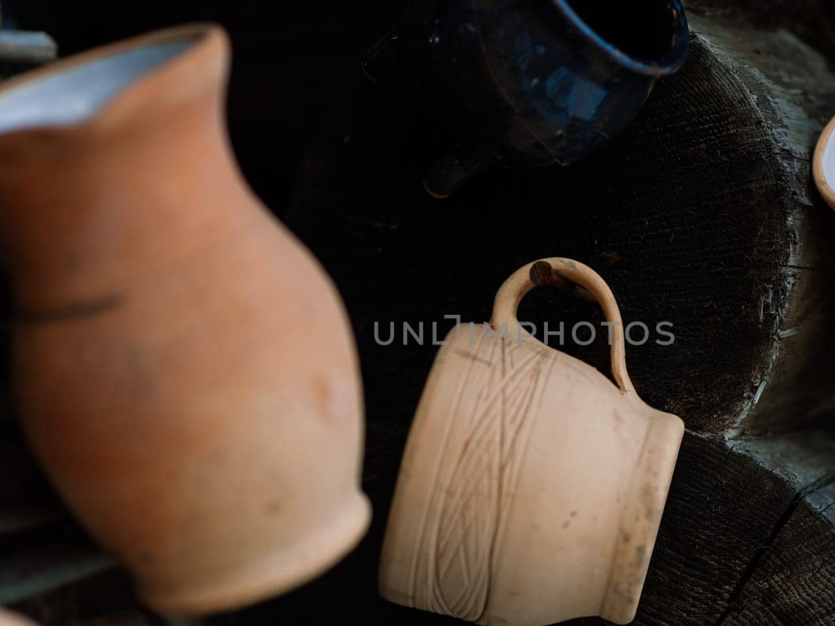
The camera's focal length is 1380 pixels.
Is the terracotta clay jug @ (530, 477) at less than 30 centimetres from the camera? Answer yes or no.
No
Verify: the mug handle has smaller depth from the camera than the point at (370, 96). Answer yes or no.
Yes
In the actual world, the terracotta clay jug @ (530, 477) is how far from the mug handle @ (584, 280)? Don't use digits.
Eight centimetres
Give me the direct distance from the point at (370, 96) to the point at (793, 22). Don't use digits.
Twenty centimetres
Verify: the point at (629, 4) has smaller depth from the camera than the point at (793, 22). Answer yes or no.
Yes
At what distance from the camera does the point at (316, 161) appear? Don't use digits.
Fifty-eight centimetres
